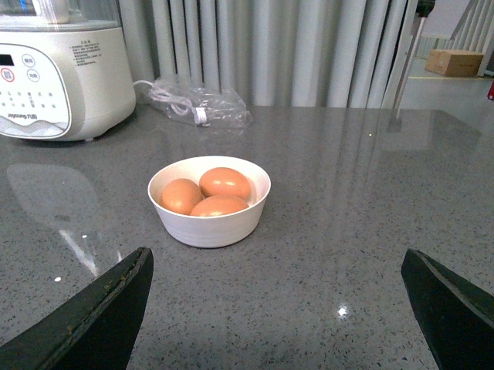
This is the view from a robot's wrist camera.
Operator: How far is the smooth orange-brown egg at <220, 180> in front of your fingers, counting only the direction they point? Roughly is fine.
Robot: Approximately 207mm.
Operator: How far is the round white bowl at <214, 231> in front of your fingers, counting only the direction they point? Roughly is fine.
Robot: Approximately 135mm.
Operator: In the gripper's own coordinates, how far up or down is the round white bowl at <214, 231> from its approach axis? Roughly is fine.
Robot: Down: 95mm.
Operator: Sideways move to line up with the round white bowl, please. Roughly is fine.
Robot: Left: 36mm.
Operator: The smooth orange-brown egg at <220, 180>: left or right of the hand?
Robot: Left.
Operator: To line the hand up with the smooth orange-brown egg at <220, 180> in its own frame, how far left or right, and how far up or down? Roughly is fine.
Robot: Left: 37mm; down: 84mm.
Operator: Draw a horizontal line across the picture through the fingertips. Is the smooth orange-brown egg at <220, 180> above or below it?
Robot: Above.
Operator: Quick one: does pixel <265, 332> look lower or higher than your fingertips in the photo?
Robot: Lower.
